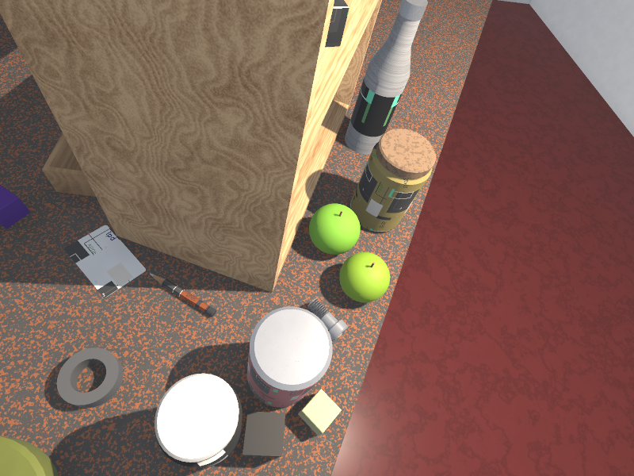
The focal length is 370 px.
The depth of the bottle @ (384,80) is 506 mm.
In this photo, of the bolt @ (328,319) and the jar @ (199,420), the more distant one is the bolt.
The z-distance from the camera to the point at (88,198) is 490 mm.
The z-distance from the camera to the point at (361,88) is 547 mm.
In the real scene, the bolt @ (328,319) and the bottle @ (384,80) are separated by 325 mm, point to point.
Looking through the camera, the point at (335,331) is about 433 mm away.
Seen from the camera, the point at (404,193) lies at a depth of 464 mm.
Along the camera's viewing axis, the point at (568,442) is 1346 mm out.
